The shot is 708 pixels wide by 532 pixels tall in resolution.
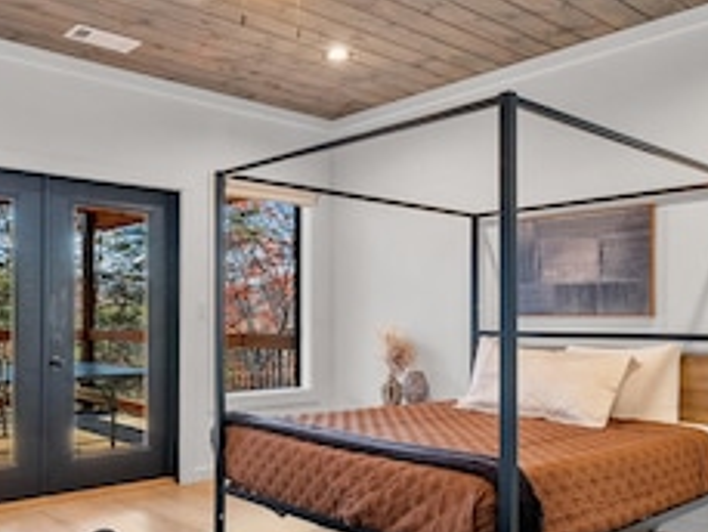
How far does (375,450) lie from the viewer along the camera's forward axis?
8.89 feet

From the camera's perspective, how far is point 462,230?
194 inches

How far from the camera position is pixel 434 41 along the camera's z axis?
4.27m

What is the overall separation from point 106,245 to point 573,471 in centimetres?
307

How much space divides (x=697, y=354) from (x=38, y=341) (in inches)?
136

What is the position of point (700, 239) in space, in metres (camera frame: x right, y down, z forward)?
(1.62, -0.11, 3.99)

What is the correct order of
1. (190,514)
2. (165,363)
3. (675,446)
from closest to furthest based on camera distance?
(675,446) → (190,514) → (165,363)

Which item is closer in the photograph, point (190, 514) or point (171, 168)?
point (190, 514)

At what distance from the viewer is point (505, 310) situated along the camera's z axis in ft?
8.10

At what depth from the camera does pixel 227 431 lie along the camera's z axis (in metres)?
3.30

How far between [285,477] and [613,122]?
262cm

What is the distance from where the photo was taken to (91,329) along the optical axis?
444 cm

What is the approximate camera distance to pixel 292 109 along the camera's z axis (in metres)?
5.56

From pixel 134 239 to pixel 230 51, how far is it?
130 centimetres

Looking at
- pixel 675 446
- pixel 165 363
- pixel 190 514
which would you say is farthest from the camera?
pixel 165 363

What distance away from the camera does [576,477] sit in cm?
260

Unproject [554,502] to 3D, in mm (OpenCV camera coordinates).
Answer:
(609, 758, 2486)

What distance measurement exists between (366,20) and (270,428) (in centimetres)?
206

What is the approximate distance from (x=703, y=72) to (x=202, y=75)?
2.70 m

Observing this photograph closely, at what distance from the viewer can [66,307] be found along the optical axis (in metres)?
4.28

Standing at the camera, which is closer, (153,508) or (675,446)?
(675,446)

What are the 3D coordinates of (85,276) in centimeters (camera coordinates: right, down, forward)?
(-165, 7, 440)

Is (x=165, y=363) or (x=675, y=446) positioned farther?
(x=165, y=363)
